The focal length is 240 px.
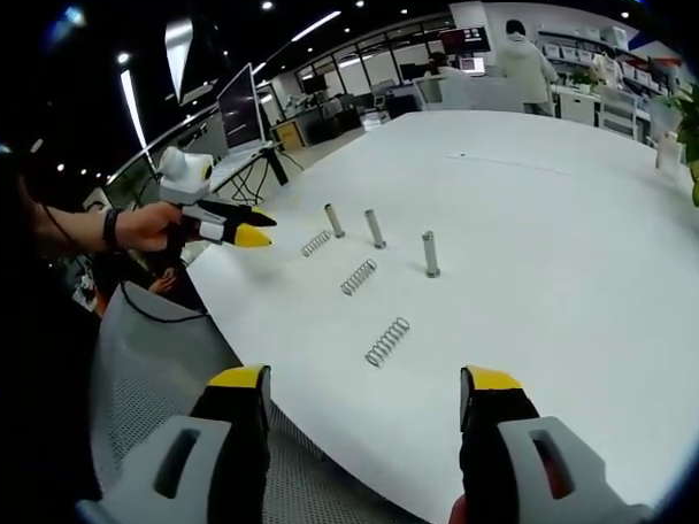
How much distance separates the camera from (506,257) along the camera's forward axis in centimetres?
24.7

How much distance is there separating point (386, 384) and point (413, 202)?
30.1cm

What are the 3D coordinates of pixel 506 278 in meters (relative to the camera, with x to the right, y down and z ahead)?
(0.172, 0.018, 0.227)

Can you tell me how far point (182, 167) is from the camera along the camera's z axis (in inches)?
9.57

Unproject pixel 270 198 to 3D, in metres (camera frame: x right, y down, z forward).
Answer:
(-0.232, -0.187, 0.674)

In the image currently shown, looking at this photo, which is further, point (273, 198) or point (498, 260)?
point (273, 198)

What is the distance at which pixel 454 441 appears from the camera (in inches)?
5.41

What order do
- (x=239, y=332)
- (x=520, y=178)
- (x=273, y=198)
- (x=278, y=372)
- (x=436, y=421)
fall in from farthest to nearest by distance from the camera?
(x=273, y=198) > (x=520, y=178) > (x=239, y=332) > (x=278, y=372) > (x=436, y=421)

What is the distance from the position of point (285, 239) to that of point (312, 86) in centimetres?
521.5

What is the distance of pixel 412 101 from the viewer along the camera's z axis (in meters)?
3.718

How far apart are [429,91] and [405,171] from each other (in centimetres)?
194.4

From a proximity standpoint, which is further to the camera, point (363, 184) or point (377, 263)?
point (363, 184)

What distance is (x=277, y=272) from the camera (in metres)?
0.378

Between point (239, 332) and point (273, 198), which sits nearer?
point (239, 332)

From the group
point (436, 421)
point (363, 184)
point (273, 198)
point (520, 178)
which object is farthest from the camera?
point (273, 198)

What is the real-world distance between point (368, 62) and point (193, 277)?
6.409 m

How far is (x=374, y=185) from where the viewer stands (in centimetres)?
49.5

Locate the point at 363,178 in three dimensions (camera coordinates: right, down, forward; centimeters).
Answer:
(3.2, -19.3, 54.1)

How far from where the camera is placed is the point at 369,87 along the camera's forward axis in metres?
4.818

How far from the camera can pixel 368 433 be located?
16.7cm

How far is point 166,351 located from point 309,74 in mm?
6660

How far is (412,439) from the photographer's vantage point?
15.1 centimetres

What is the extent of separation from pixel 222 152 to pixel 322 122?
98.15 inches
